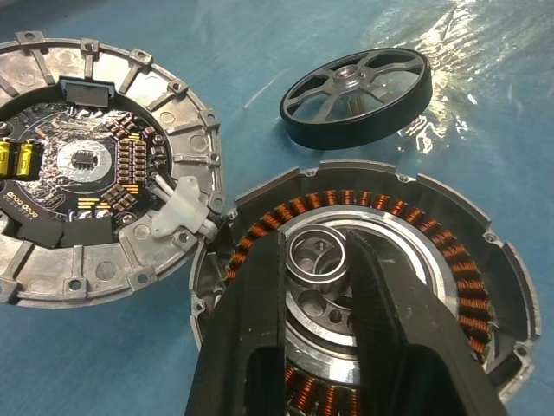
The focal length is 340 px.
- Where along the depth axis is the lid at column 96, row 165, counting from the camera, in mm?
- 111 mm from the camera.
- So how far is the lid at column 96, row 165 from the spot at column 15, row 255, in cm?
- Looks like 3.5 cm.
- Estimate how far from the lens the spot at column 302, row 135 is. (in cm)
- That's 18.0 cm.
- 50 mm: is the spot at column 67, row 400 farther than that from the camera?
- Yes
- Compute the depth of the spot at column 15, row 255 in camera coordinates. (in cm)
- The depth is 9.0 cm.
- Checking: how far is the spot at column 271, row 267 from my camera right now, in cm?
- 7.9 cm, roughly.
